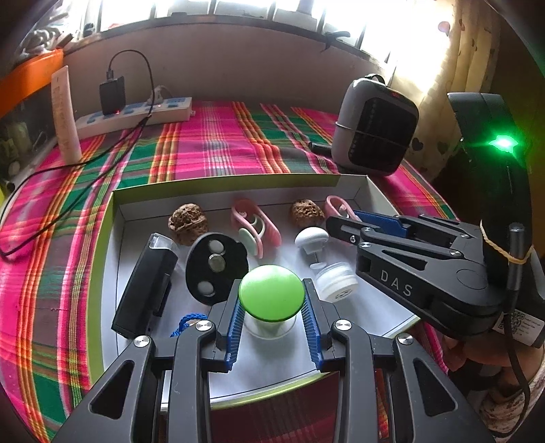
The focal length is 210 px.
Measured from the camera, the black case is 10 centimeters away.
A grasp on the white knob at (312, 240) requires a jaw opening of about 2 centimeters.
Between the box at (116, 204) and the white cap at (337, 281), the distance is 17 centimeters.
The green knob at (271, 293) lies at roughly 10 centimeters from the camera.
